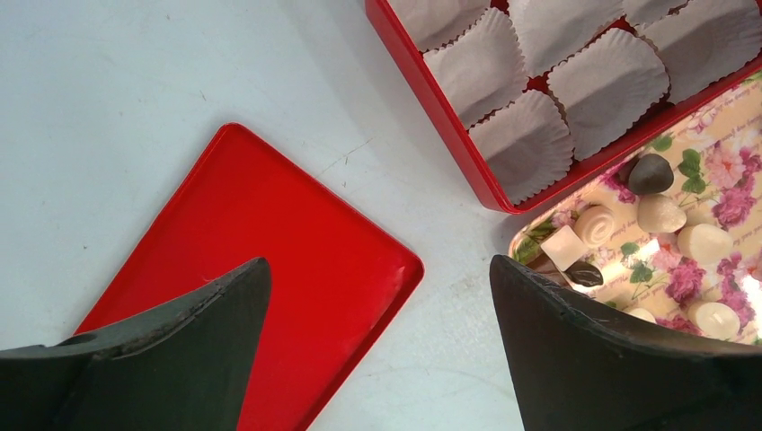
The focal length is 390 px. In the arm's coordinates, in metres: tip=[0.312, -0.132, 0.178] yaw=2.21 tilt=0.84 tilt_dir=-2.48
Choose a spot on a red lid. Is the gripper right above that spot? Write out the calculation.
Red lid: at (270, 207)
Spot straight below the gripper: (384, 228)
Offset right in the picture ≈ -0.094 m
Offset up in the picture ≈ 0.016 m
Picture right, in the arm's axes = (cos(yaw), sin(yaw)) = (cos(2.21), sin(2.21)) = (-0.597, 0.803)
Picture up, in the arm's axes = (-sin(yaw), cos(yaw)) = (-0.803, -0.597)
Move = offset right * picture right + offset up * picture up = -0.094 * (-0.597, 0.803) + 0.016 * (-0.803, -0.597) = (0.043, -0.085) m
Target = tip + move = (0.312, -0.132) + (0.043, -0.085) = (0.355, -0.217) m
Length of the move = sqrt(0.043^2 + (-0.085)^2) = 0.095 m
Lined up (within 0.02 m)? 0.095 >= 0.02, so no
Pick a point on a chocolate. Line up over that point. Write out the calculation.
Chocolate: at (704, 243)
Spot straight below the gripper: (384, 228)
Offset right in the picture ≈ 0.247 m
Offset up in the picture ≈ -0.009 m
Picture right, in the arm's axes = (cos(yaw), sin(yaw)) = (cos(2.21), sin(2.21)) = (-0.597, 0.803)
Picture up, in the arm's axes = (-sin(yaw), cos(yaw)) = (-0.803, -0.597)
Move = offset right * picture right + offset up * picture up = 0.247 * (-0.597, 0.803) + (-0.009) * (-0.803, -0.597) = (-0.140, 0.204) m
Target = tip + move = (0.312, -0.132) + (-0.140, 0.204) = (0.172, 0.072) m
Length of the move = sqrt((-0.140)^2 + 0.204^2) = 0.247 m
Lined up to begin with (within 0.02 m)? 0.247 >= 0.02, so no
